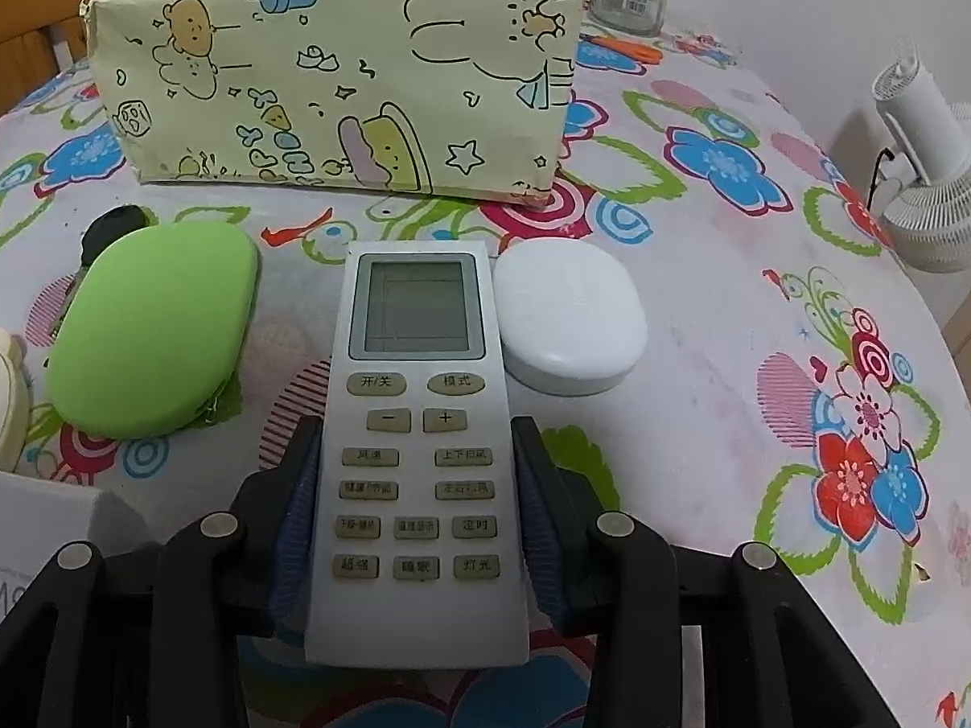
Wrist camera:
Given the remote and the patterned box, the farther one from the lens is the patterned box.
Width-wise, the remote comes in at 0.043 m.
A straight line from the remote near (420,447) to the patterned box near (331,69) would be 0.128 m long.
